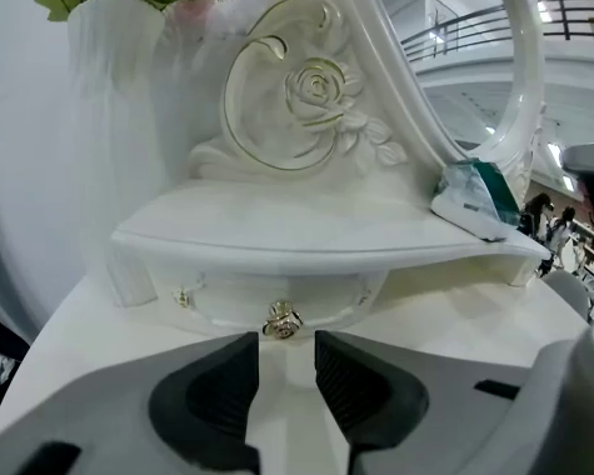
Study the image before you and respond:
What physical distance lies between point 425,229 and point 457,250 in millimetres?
33

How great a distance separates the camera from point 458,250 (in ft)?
0.43

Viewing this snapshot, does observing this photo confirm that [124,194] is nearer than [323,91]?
Yes

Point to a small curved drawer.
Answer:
[274,291]

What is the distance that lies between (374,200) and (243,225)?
0.18 metres

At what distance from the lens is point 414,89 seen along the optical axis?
0.16 meters

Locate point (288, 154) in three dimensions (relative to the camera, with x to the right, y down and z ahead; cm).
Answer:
(-0.8, -8.7, 18.7)

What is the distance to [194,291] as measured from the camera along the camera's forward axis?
104 mm

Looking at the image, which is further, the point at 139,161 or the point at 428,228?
the point at 428,228

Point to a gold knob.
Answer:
(283,321)

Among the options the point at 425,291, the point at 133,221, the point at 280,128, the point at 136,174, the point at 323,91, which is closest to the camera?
the point at 133,221

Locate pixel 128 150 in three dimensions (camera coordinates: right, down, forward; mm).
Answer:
(-116, -62, 96)

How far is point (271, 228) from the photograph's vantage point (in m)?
0.10

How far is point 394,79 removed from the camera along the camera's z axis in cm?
15.6

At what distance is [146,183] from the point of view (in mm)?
120

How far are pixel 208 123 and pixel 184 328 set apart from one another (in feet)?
0.68

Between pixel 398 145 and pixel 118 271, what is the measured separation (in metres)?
0.31

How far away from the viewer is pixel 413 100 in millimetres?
169

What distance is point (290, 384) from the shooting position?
0.11m
